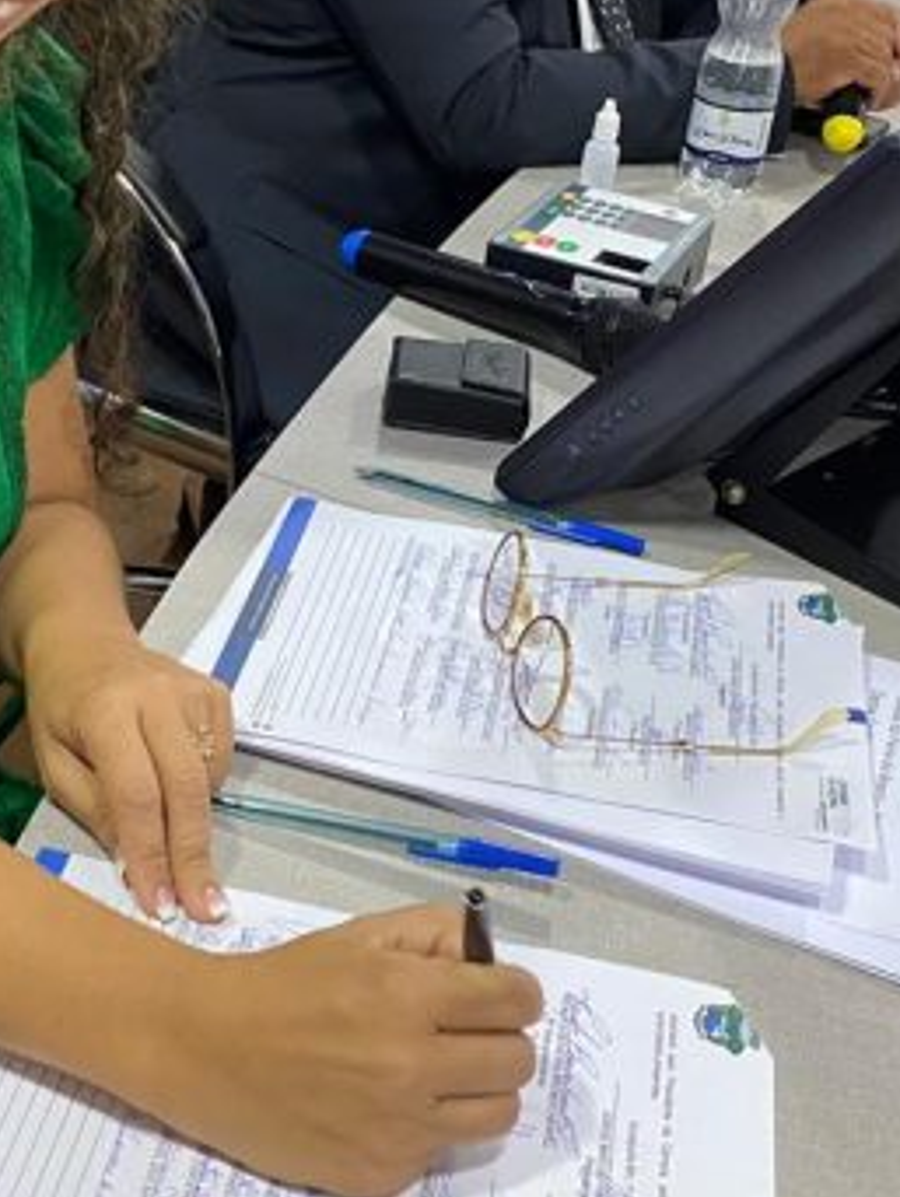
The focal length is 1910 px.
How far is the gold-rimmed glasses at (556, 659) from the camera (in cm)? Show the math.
Opposite edges: (481, 628), (860, 702)
True size across the line of sight ≈ 20.6 cm
Apparent size = √((860 - 481)² + (702 - 628)²) = 386 px
Depth = focal length × true size / apparent size = 1910 × 20.6 / 386 = 101.9 cm
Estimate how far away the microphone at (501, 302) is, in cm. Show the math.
Opposite edges: (339, 254), (643, 339)
True size across the line of sight ≈ 22.9 cm
Apparent size = √((643 - 339)² + (339 - 254)²) = 316 px
Depth = focal length × true size / apparent size = 1910 × 22.9 / 316 = 138.4 cm
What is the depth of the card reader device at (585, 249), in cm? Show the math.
Opposite edges: (492, 236), (700, 281)
True size across the line of sight ≈ 16.9 cm
Apparent size = √((700 - 492)² + (281 - 236)²) = 213 px
Depth = focal length × true size / apparent size = 1910 × 16.9 / 213 = 151.5 cm
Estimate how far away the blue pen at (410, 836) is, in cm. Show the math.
Opposite edges: (216, 803), (562, 871)
True size across the line of sight ≈ 16.3 cm
Apparent size = √((562 - 216)² + (871 - 803)²) = 353 px
Depth = focal length × true size / apparent size = 1910 × 16.3 / 353 = 88.2 cm
